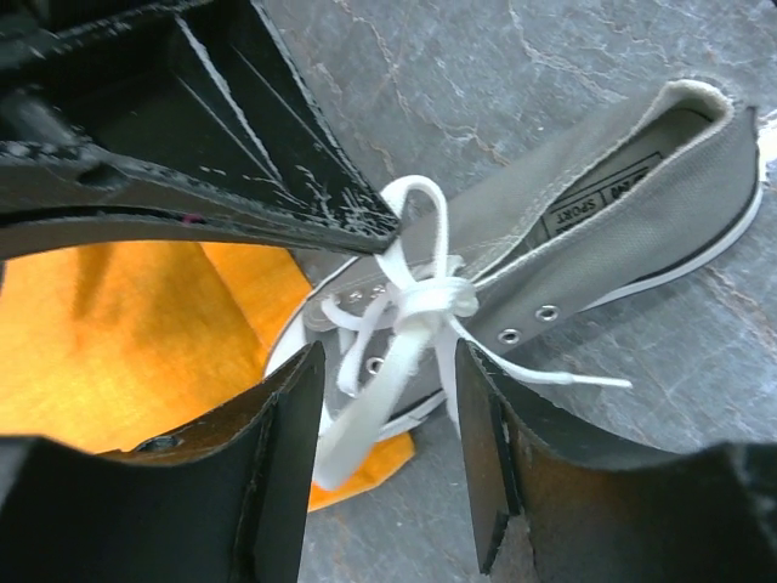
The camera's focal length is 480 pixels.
As the wrist camera sees it, which direction, left or right, takes the gripper away from contact with the shoe? left
Hauling the knot over to the shoe, which side of the knot is the trailing side, right or left? left
